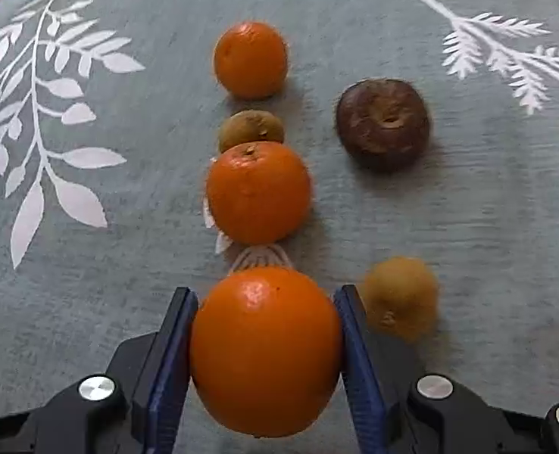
<question>Does the spot at (x=68, y=233) sit beyond the 8 cm mark from the camera?</question>
<answer>yes</answer>
<question>Does the spot at (x=179, y=343) sit beyond the 6.8 cm mark from the camera?</question>
<answer>yes</answer>
<question>Does the spot at (x=232, y=367) sit beyond the 6 cm mark from the camera?</question>
<answer>yes</answer>
<question>Does the spot at (x=110, y=200) sit beyond the 41 cm mark from the camera?</question>
<answer>no</answer>
